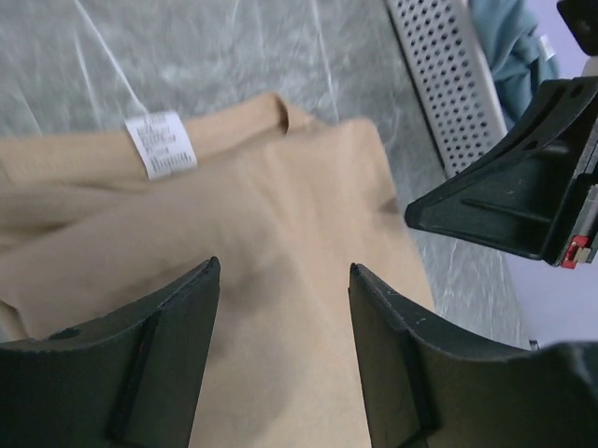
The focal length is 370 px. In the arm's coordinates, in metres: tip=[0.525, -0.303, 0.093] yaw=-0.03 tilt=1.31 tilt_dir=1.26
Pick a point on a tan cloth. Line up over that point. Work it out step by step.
Tan cloth: pixel (291, 205)
Where the gripper would land: (223, 280)
Offset right in the picture ≈ 0.042 m
Offset up in the picture ≈ 0.049 m
Picture right, in the arm's axes = (cos(yaw), sin(yaw)) = (cos(-0.03), sin(-0.03)) = (1.000, -0.030)
Picture up, in the arm's axes = (-sin(yaw), cos(yaw)) = (0.030, 1.000)
Move = offset right · picture right + offset up · picture up = 0.042 · (1.000, -0.030) + 0.049 · (0.030, 1.000) = (0.043, 0.048) m
New position = tip + move = (0.525, -0.303) + (0.043, 0.048) = (0.568, -0.255) m
Length of the move = √(0.043² + 0.048²) = 0.064 m
Lined up already (within 0.02 m)? 0.064 ≥ 0.02, so no
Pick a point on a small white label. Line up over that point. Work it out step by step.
Small white label: pixel (159, 134)
Where the gripper would land: (223, 280)
Offset right in the picture ≈ -0.035 m
Offset up in the picture ≈ 0.071 m
Picture right, in the arm's axes = (cos(yaw), sin(yaw)) = (cos(-0.03), sin(-0.03)) = (1.000, -0.030)
Picture up, in the arm's axes = (-sin(yaw), cos(yaw)) = (0.030, 1.000)
Move = offset right · picture right + offset up · picture up = -0.035 · (1.000, -0.030) + 0.071 · (0.030, 1.000) = (-0.033, 0.072) m
New position = tip + move = (0.525, -0.303) + (-0.033, 0.072) = (0.492, -0.231) m
Length of the move = √((-0.033)² + 0.072²) = 0.079 m
Lined up already (within 0.02 m)? 0.079 ≥ 0.02, so no
